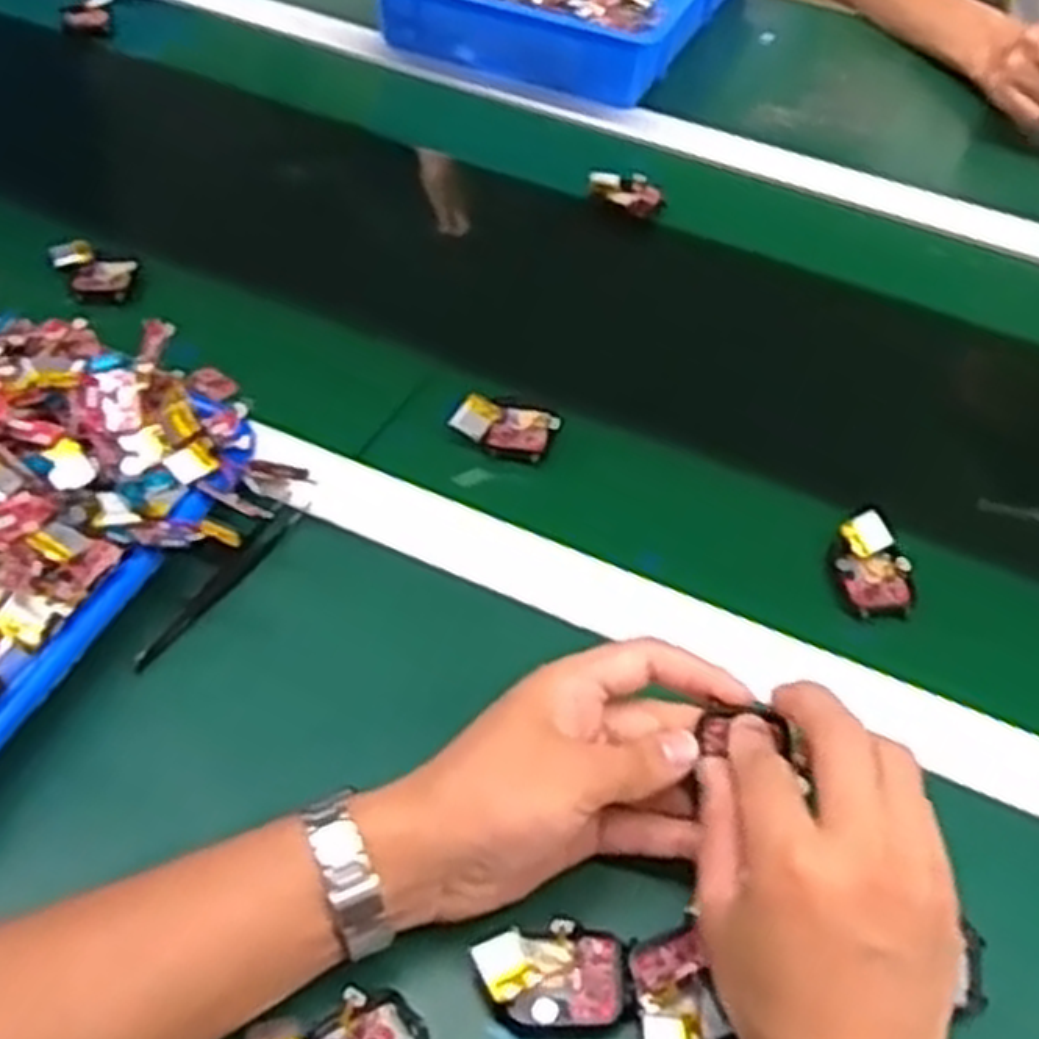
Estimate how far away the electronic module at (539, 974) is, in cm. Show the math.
Edges: (475, 974), (626, 974)
Physical size ≈ 5.5 cm
Size in pixels = 626 - 475 = 151 px
Focal length ≈ 1200 px
Distance from the camera = focal length * physical size / size in pixels = 1200 * 5.5 / 151 = 43.7 cm
